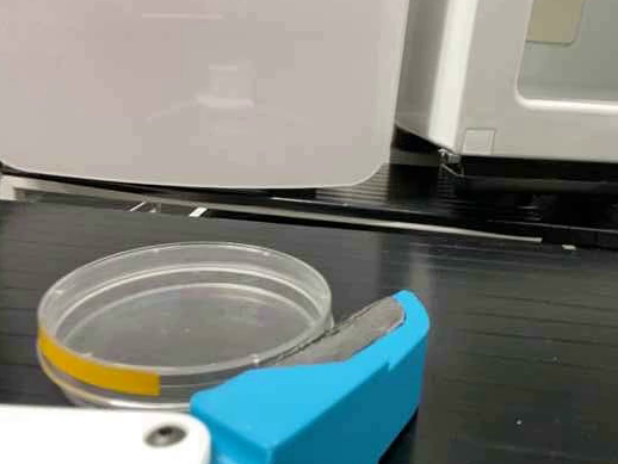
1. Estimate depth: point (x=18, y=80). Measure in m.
I'd say 0.357 m.
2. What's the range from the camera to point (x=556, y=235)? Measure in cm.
It's about 35.6 cm away.
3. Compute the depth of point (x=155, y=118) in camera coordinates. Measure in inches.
Roughly 14.2 in from the viewpoint.
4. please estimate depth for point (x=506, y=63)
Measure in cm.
Its depth is about 32.6 cm.
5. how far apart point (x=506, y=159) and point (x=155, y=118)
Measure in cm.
That's roughly 23.1 cm.
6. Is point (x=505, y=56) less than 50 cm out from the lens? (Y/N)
Y
